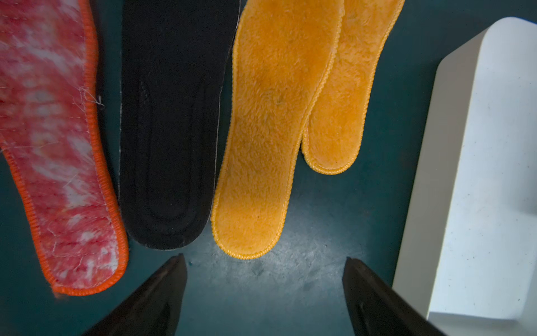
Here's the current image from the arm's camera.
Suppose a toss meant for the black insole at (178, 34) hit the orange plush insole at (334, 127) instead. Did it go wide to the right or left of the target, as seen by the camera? right
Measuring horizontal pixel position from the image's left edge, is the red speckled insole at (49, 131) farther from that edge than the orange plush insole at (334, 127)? no
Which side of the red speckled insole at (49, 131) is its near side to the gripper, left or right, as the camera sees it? right
